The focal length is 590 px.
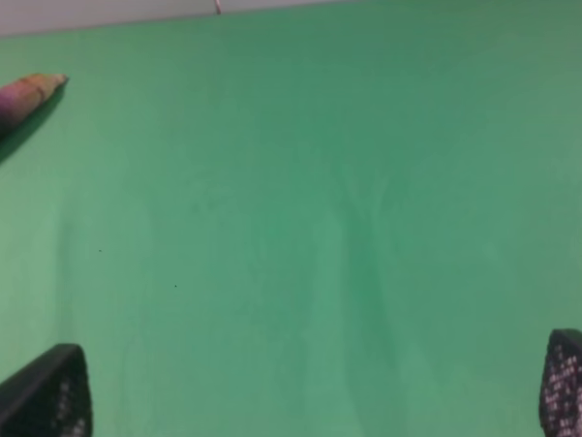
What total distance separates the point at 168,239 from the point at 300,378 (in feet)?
0.50

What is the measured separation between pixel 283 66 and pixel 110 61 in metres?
0.18

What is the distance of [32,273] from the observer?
0.44 meters

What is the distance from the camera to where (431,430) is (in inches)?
13.71

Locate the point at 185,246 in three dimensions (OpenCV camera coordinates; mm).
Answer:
(-80, 21, 448)

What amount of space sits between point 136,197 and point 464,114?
28.9 centimetres

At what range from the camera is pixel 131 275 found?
43.6 cm

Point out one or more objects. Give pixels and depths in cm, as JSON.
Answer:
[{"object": "eggplant", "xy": [15, 101], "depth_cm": 54.0}]

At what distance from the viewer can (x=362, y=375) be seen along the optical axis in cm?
37.2

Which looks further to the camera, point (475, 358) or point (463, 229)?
point (463, 229)

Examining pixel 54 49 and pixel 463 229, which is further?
pixel 54 49

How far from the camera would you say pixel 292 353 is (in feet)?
1.26

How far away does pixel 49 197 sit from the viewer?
493 mm

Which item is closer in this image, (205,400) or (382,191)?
(205,400)

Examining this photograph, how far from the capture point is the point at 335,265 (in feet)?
1.40

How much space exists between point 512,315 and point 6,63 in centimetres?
54.2

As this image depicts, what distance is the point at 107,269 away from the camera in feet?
1.45

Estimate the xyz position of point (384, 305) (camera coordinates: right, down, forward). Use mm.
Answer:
(64, 59, 402)
